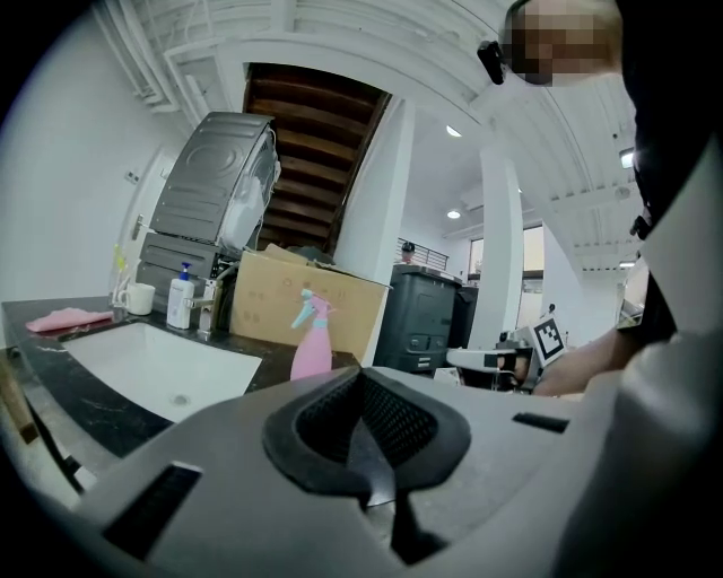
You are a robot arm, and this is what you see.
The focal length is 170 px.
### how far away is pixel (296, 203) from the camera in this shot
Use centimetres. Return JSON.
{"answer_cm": 203.4}

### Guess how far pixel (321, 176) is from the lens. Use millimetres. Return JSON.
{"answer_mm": 1640}

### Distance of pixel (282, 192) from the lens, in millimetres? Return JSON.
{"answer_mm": 1823}

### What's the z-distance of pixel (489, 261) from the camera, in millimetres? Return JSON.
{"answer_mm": 1084}

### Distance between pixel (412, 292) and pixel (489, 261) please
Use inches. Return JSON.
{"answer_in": 26.1}

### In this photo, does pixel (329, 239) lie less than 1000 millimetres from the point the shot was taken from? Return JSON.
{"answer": false}

